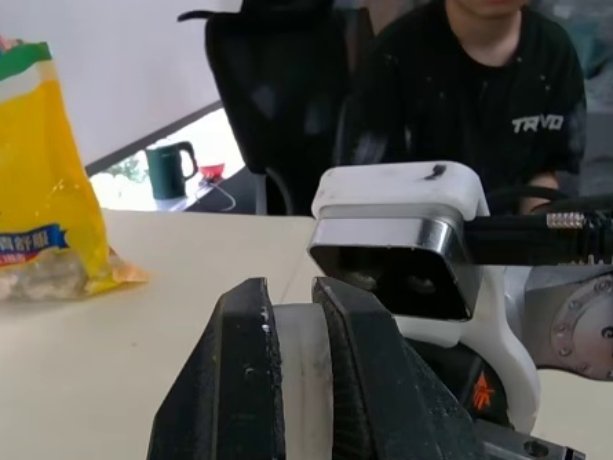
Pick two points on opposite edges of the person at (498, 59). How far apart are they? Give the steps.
Physical span ≈ 37.8 cm
Edges: (369, 59), (579, 59)
Span in the image = 579 − 369 = 210 px
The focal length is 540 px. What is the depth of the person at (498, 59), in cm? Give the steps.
Distance = focal length × physical span / span in the image = 540 × 37.8 / 210 = 97.2 cm
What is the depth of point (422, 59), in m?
0.925
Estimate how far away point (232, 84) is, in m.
1.094
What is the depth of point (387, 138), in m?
0.952
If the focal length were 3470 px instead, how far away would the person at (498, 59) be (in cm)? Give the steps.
Distance = focal length × physical span / span in the image = 3470 × 37.8 / 210 = 624.6 cm
